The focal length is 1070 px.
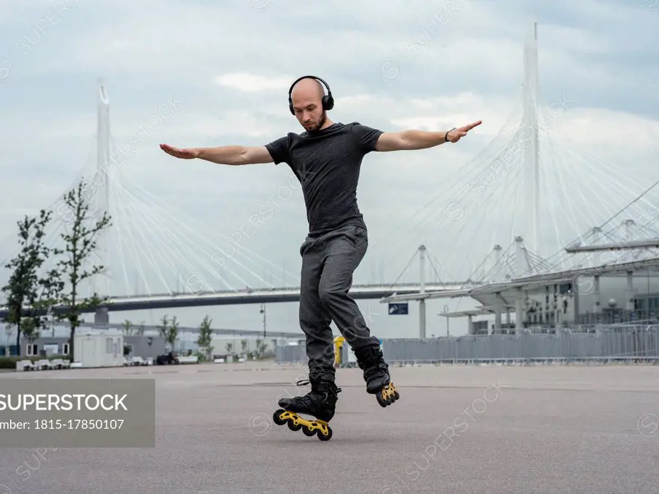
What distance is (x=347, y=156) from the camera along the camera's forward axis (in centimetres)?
530

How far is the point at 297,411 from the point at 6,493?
2023 mm

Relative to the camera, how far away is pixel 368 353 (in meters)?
5.19

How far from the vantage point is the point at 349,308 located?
17.0ft

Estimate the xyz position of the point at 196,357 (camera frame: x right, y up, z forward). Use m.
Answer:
(-9.08, -7.56, 73.19)

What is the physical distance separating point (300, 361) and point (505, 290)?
478 inches

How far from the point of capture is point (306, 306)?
5429 millimetres

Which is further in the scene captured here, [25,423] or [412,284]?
[412,284]

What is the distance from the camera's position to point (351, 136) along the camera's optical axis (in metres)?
5.33

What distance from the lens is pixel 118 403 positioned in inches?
185

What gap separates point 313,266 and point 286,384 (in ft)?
38.5

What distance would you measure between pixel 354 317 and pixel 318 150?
0.86 metres

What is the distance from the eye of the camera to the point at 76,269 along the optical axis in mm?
48152

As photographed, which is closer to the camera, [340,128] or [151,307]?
[340,128]

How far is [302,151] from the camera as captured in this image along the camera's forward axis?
542 centimetres

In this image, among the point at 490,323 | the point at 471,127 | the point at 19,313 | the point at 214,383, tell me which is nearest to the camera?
the point at 471,127

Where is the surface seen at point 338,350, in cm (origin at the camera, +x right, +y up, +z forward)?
(32, -356, 3698)

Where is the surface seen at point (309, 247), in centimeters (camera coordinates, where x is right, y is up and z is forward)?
(-10, 0, 529)

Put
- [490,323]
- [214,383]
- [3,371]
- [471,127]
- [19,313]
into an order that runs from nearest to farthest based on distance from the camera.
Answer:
[471,127] → [214,383] → [3,371] → [19,313] → [490,323]

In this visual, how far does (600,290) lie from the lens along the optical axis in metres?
46.8

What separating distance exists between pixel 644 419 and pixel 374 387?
2.40m

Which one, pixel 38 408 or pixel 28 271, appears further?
pixel 28 271

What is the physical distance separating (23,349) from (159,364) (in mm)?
21430
